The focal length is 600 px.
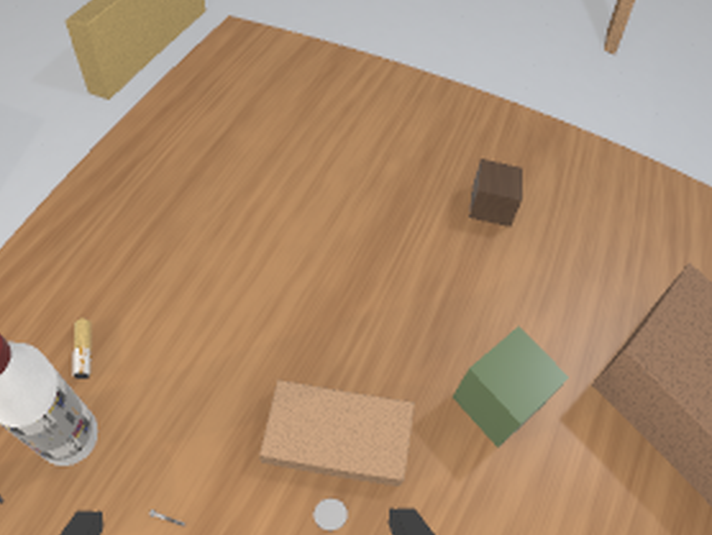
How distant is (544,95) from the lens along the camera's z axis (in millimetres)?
2045

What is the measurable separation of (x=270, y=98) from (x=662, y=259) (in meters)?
0.451

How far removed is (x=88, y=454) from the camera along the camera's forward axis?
410 millimetres

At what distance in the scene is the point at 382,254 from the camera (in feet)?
1.756

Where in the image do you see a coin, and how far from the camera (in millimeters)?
(331, 515), 403 millimeters

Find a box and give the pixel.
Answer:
(339, 433)

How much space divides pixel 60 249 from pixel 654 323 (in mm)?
522

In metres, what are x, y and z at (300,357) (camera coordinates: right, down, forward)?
(-0.043, 0.071, 0.474)

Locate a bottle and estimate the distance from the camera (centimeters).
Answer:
(29, 398), 31.8 centimeters

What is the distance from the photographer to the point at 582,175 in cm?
61.2

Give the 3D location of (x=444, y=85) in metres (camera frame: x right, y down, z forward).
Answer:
(0.107, -0.210, 0.676)

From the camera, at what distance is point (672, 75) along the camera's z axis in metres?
2.222

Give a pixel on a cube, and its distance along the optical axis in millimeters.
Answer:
(508, 385), 413 millimeters

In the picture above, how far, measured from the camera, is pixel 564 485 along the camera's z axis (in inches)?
16.86

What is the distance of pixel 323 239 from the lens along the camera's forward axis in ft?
1.772

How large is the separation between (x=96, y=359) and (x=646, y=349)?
43.8 cm

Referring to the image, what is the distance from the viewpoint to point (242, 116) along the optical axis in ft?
2.052
